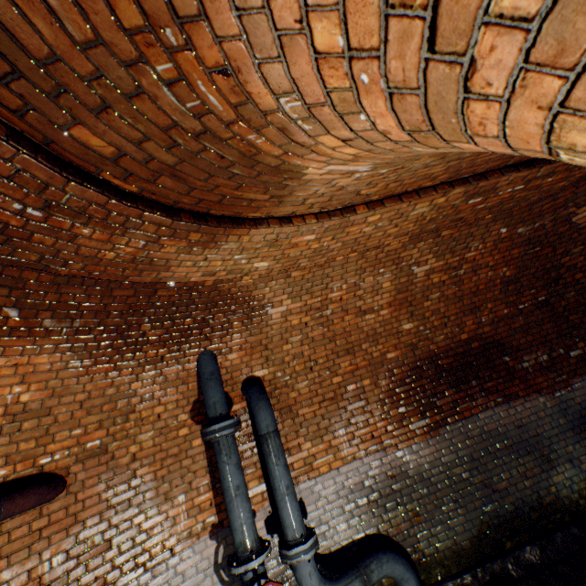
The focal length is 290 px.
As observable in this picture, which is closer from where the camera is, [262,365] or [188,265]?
[188,265]

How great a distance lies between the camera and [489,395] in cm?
464

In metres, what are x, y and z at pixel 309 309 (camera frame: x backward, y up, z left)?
(-3.98, -0.22, -0.22)

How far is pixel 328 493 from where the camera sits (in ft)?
13.4

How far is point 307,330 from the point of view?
4.16 meters

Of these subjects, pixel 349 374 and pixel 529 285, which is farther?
pixel 529 285

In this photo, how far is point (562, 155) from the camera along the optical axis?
72 cm

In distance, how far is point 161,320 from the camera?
3.09m

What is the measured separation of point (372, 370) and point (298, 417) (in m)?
1.32

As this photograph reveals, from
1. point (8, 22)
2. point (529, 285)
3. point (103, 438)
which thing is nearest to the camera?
point (8, 22)

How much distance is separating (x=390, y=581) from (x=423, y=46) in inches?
215

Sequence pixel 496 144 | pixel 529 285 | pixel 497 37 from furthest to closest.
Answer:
pixel 529 285 → pixel 496 144 → pixel 497 37

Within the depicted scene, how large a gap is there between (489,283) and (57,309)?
5518 millimetres

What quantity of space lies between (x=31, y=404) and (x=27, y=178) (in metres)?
2.31

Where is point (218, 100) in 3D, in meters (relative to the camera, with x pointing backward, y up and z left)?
(-1.05, 0.69, 0.27)

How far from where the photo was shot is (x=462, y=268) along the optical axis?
438cm

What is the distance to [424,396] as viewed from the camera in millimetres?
4570

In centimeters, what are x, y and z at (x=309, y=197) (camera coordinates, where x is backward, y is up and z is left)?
(-216, 71, -12)

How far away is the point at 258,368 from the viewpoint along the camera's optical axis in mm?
4078

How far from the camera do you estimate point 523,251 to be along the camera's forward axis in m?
4.53

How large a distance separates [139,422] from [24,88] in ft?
10.9

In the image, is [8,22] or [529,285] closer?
[8,22]

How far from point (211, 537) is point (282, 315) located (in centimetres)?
281
